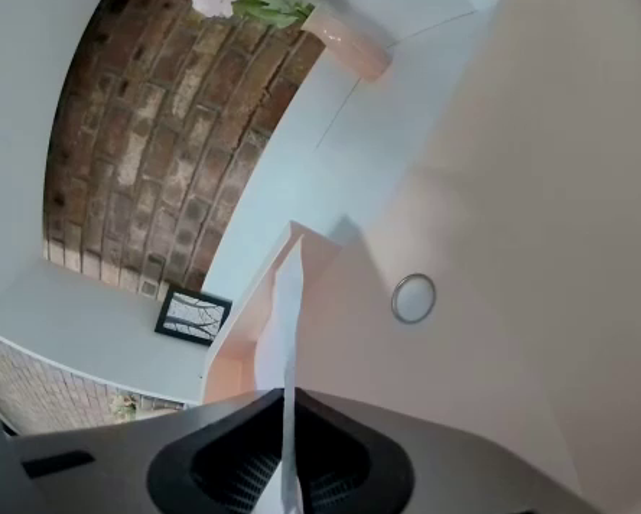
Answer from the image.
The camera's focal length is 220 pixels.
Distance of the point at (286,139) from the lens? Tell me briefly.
The camera is 370 millimetres from the point at (286,139).
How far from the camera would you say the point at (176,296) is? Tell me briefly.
Roughly 413 millimetres.
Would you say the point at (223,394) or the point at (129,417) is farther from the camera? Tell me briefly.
The point at (129,417) is more distant.
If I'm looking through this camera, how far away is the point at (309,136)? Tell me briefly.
Close to 376 millimetres.
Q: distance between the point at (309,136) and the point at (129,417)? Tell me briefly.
I get 1119 millimetres.
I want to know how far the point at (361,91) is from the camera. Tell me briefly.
Close to 320 millimetres.
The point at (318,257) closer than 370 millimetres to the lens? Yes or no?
Yes
